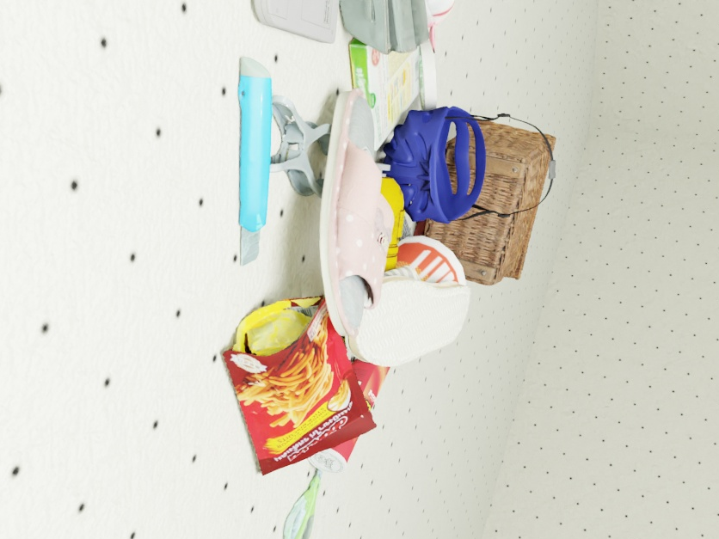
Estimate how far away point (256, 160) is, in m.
0.69
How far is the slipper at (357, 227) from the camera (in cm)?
80.0
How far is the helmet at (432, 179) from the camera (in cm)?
101.7
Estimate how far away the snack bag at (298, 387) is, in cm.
81.3
